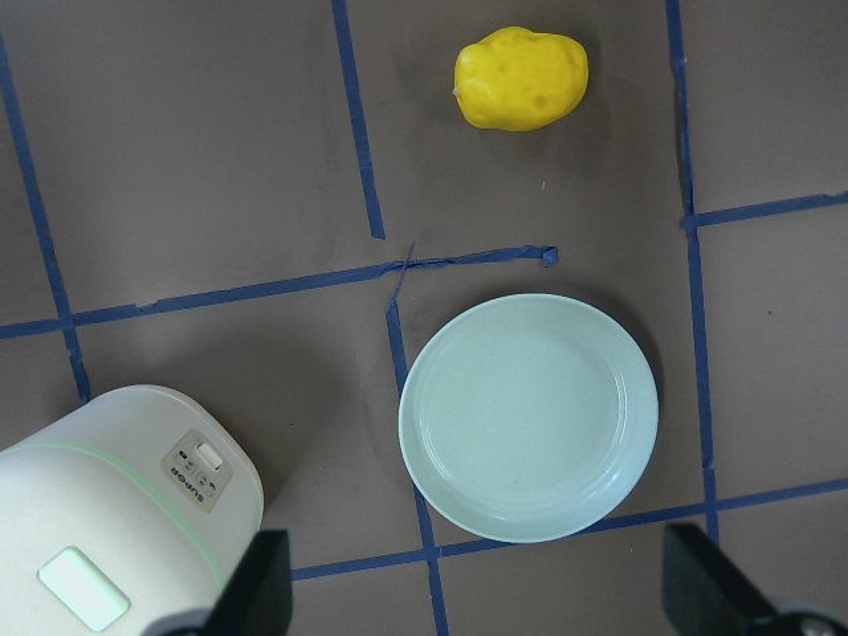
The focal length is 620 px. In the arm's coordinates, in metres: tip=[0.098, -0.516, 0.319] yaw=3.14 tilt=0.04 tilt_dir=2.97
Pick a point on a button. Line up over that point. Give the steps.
Button: at (204, 449)
Spot straight below the gripper: (427, 347)
Offset right in the image ≈ -0.153 m
Offset up in the image ≈ -0.056 m
Image right, in the arm's axes = (cos(yaw), sin(yaw)) = (cos(3.14), sin(3.14)) = (-1.000, 0.002)
Image up, in the arm's axes = (-sin(yaw), cos(yaw)) = (-0.002, -1.000)
Move = offset right × image right + offset up × image up = -0.153 × (-1.000, 0.002) + (-0.056) × (-0.002, -1.000) = (0.153, 0.056) m
Target = tip + move = (0.098, -0.516) + (0.153, 0.056) = (0.251, -0.460) m
Length of the move = √(0.153² + 0.056²) = 0.163 m
Lined up to begin with (within 0.02 m)? 0.163 ≥ 0.02, so no
